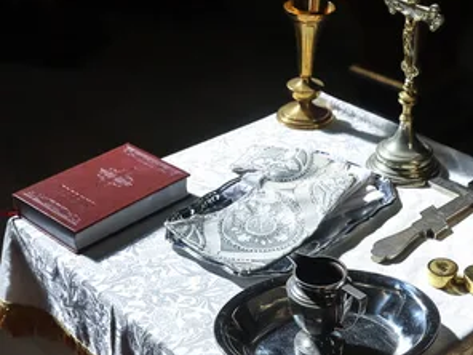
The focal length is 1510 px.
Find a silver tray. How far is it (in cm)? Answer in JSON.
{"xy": [310, 247], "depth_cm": 168.1}
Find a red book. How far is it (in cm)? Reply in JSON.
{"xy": [101, 195], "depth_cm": 170.3}
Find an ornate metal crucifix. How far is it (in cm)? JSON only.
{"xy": [405, 141], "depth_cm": 183.5}
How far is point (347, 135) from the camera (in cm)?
194.6
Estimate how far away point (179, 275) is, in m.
1.629
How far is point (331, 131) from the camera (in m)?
1.951
